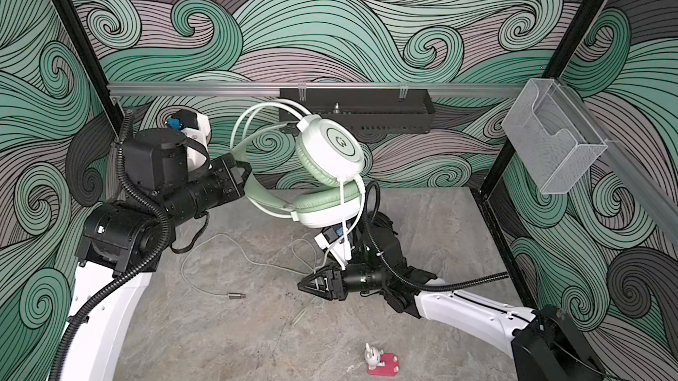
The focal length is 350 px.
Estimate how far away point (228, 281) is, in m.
1.01
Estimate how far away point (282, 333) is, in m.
0.91
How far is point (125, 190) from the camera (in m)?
0.42
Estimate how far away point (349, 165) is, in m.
0.47
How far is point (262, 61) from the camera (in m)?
0.95
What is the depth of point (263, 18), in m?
0.86
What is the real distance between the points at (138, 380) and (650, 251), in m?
1.13
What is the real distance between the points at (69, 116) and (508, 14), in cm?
109.9
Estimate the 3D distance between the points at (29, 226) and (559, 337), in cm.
96.7
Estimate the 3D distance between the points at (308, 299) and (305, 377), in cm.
20.5
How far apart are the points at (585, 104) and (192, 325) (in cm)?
112.7
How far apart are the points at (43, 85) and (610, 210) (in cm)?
128.5
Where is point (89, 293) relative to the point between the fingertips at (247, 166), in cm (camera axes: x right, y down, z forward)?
-13.1, 17.0, -23.4
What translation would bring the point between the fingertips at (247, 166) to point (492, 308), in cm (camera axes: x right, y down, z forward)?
37.6, 22.2, -8.7
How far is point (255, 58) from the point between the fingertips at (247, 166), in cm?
47.9
